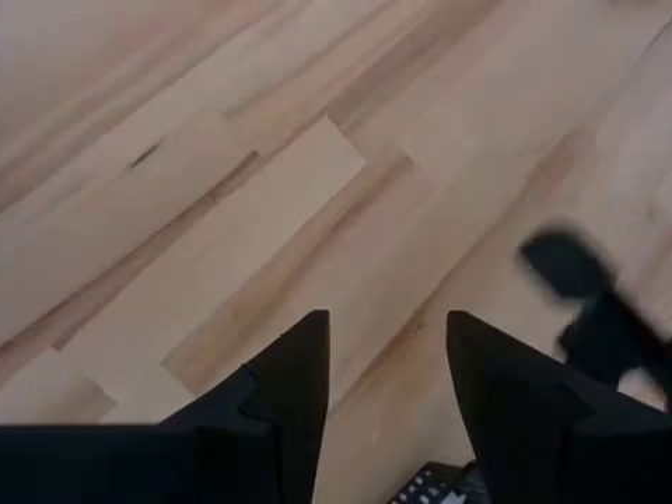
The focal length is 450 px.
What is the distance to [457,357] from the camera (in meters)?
0.097

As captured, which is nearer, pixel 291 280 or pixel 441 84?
pixel 291 280

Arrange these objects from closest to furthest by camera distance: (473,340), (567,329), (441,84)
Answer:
(473,340), (567,329), (441,84)

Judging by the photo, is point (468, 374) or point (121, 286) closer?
point (468, 374)

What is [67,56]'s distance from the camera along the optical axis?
0.255 metres

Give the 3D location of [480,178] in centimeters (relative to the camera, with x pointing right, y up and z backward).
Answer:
(10.5, 5.3, -32.5)

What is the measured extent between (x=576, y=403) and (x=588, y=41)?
1.311 feet

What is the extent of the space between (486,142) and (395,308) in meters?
0.141

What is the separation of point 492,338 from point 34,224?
24.8 cm

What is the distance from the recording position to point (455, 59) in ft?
1.071

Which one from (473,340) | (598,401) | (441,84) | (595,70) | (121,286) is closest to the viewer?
(598,401)

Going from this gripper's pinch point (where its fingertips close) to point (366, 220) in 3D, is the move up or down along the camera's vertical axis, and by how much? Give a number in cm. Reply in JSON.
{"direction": "up", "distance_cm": 4.1}

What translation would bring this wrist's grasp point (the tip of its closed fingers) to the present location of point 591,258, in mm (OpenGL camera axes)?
(84, 18, -61)

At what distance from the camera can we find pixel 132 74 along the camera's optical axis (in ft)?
0.865

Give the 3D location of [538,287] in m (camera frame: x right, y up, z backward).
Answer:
(0.151, -0.027, -0.332)

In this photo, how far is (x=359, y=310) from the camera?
291 mm

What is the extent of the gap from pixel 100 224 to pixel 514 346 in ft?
0.777

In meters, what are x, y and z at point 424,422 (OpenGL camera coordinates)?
(0.059, -0.114, -0.299)

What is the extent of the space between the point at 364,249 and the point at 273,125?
3.82 inches

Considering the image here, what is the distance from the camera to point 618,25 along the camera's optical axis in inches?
14.76

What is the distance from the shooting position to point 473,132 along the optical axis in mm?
326

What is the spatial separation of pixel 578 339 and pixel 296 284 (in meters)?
0.161

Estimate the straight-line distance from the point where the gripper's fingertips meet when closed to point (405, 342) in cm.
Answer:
19.7

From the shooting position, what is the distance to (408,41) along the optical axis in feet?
1.037

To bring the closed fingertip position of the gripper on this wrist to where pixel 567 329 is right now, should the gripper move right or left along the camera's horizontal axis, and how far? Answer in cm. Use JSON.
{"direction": "right", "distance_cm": 8.1}

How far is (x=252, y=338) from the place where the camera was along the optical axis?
27.1cm

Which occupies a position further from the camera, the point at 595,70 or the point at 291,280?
the point at 595,70
